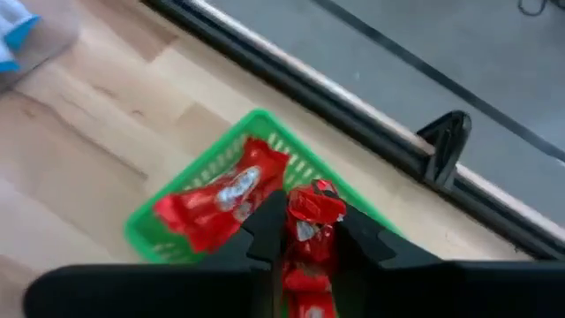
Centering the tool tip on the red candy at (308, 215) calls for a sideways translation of 0.1 inches to the left.
